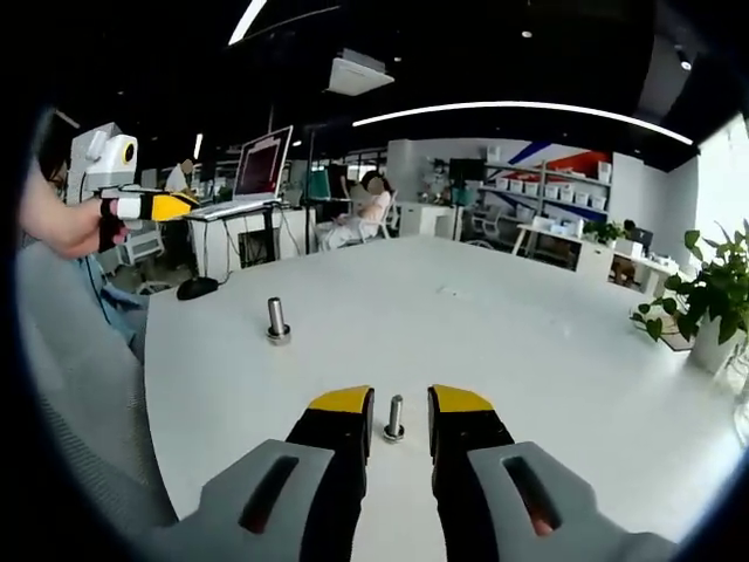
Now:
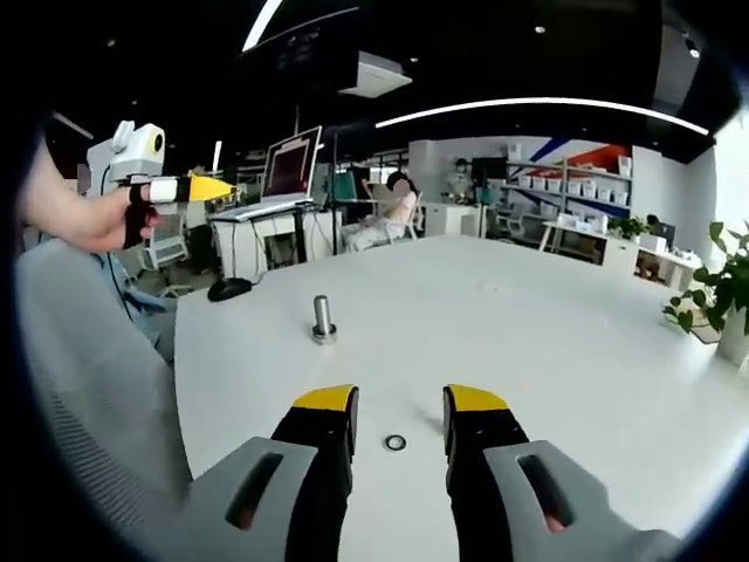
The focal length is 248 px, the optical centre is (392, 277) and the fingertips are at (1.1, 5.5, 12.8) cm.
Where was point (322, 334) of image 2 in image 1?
[276, 334]
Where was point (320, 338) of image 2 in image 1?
[274, 339]
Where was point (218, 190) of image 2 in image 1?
[177, 208]
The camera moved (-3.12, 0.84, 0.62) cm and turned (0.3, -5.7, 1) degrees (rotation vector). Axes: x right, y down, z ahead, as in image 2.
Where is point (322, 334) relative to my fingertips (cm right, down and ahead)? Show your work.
Same point in image 1: (276, 334)
Lens distortion: too large to triangulate
Depth by eye ≈ 31.2 cm
Right of the camera ≈ -9.3 cm
Down from the camera ≈ 7.6 cm
From the fingertips = (right, down, depth) - fingertips = (-9.3, 7.6, 31.2) - (1.1, 5.5, 12.8) = (-10.4, 2.1, 18.4) cm
Would closing now pinch that exact spot? no
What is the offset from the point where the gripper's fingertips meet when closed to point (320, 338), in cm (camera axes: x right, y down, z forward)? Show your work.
Same point in image 1: (274, 339)
Lens distortion: too large to triangulate
Depth by eye ≈ 30.9 cm
Right of the camera ≈ -9.5 cm
Down from the camera ≈ 8.1 cm
From the fingertips = (right, down, depth) - fingertips = (-9.5, 8.1, 30.9) - (1.1, 5.5, 12.8) = (-10.6, 2.6, 18.1) cm
Would closing now pinch that exact spot? no
